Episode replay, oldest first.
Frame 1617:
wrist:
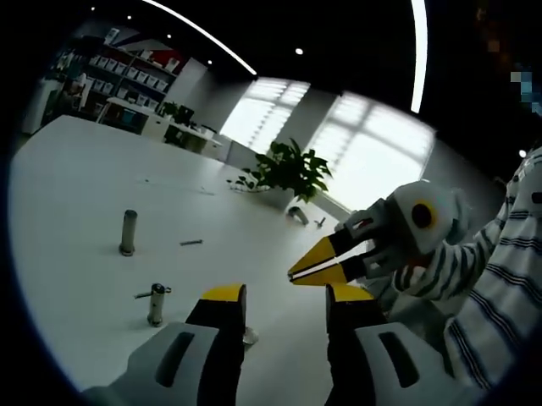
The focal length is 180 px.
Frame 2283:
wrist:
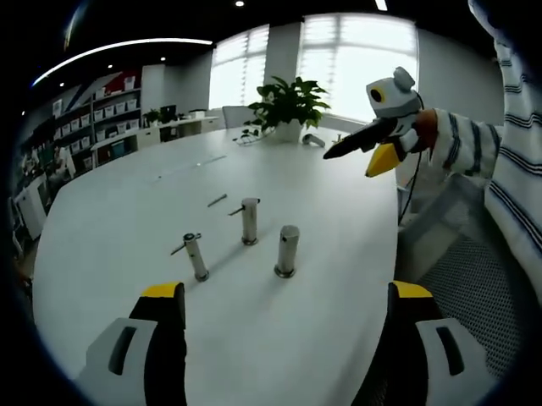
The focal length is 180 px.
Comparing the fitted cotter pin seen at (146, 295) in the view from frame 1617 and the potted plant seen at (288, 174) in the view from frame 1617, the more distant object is the potted plant.
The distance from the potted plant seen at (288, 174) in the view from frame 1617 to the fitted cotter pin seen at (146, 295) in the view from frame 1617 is 84 centimetres.
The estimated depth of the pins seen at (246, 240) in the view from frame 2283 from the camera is 25 centimetres.
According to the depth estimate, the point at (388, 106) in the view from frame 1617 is 223 centimetres from the camera.
